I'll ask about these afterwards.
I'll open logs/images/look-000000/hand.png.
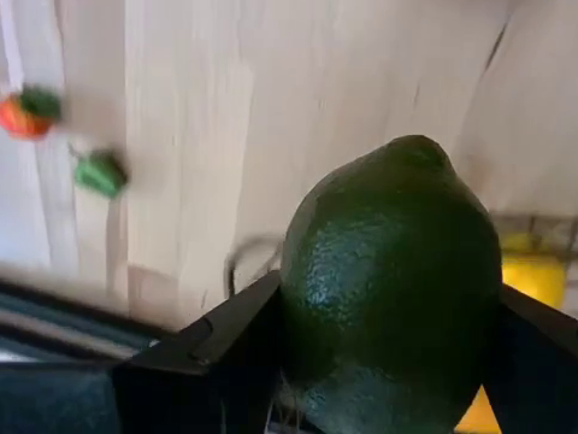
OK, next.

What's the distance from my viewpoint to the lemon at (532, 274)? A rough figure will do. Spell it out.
Two hundred twenty-two millimetres.
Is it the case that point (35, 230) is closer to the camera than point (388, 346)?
No.
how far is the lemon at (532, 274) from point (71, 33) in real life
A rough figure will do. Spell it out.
Three hundred forty-five millimetres.
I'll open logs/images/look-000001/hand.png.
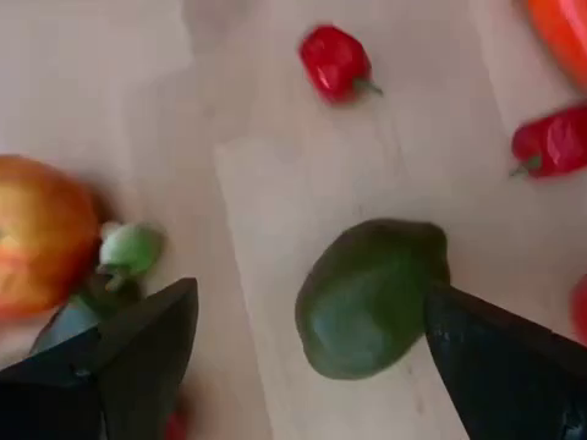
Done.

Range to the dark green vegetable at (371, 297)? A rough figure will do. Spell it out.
One hundred fifty-one millimetres.
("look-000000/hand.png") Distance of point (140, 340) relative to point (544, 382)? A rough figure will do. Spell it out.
Three hundred fifty-nine millimetres.
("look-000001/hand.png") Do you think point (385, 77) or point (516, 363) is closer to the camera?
Point (516, 363).
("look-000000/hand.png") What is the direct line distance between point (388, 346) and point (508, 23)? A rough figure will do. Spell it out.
Two hundred twenty-seven millimetres.
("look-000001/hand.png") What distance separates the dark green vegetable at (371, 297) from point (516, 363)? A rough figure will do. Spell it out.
Eighty-two millimetres.
